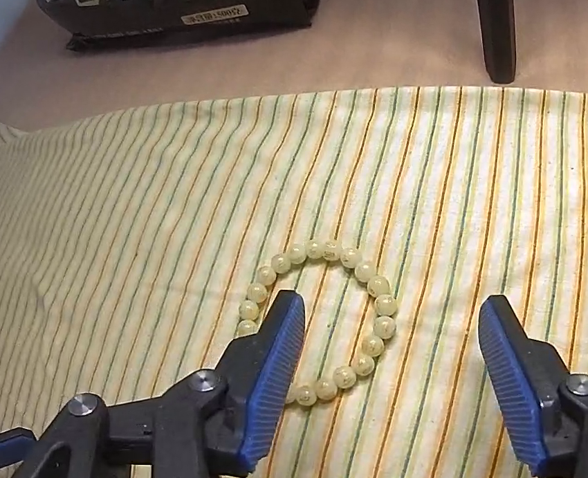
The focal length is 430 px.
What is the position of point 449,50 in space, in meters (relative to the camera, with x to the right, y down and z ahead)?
(0.077, -0.095, 0.190)

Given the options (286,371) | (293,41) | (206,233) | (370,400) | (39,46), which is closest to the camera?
(286,371)

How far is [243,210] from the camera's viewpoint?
0.182m

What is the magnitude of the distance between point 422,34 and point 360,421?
0.188 m

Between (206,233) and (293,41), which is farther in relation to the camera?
(293,41)

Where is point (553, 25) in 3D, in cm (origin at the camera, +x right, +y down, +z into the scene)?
(13.5, -11.4, 17.6)

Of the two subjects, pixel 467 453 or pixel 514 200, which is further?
pixel 514 200

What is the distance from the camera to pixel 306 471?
132 mm

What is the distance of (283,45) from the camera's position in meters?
0.227

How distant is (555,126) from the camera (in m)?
0.148

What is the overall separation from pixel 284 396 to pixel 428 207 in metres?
0.093

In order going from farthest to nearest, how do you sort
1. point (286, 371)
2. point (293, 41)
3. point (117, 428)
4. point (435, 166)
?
point (293, 41) > point (435, 166) > point (286, 371) > point (117, 428)

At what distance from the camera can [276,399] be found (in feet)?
0.297

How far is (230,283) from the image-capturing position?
0.170m

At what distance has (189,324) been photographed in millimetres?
170

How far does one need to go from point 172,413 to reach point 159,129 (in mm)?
183

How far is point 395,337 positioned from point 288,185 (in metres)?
0.077

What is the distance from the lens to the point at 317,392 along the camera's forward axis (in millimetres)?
140

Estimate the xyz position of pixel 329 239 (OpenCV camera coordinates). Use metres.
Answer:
(0.014, 0.000, 0.163)

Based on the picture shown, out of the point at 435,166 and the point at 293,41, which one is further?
the point at 293,41

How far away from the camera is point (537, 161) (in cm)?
14.5

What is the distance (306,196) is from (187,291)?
0.211ft

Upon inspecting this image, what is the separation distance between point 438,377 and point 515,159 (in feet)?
0.294
